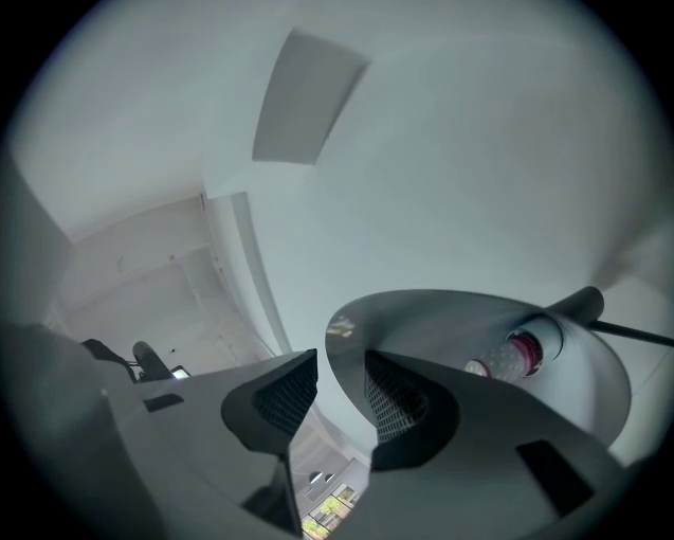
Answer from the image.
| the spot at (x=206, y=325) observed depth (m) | 1.32 |
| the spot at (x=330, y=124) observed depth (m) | 0.22 |
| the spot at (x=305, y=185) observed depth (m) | 0.34 |
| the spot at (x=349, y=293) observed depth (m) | 0.37 |
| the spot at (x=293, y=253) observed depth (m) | 0.47 |
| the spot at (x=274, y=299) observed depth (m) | 0.77 |
